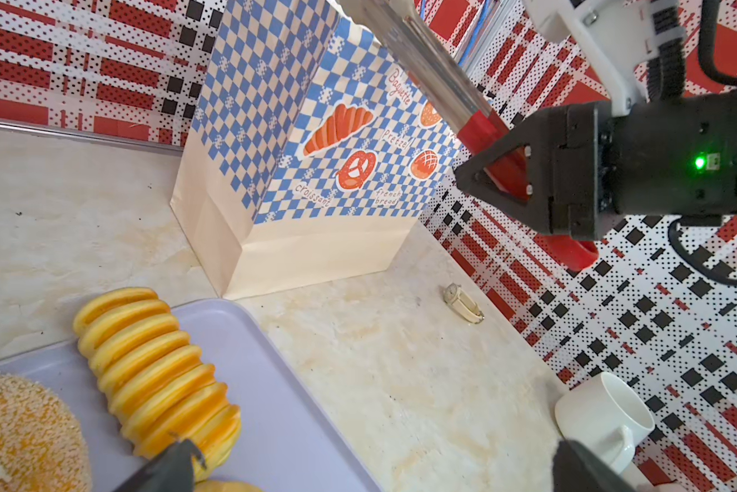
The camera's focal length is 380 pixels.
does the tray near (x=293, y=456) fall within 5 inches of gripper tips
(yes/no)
no
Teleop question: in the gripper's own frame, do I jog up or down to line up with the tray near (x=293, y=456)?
down
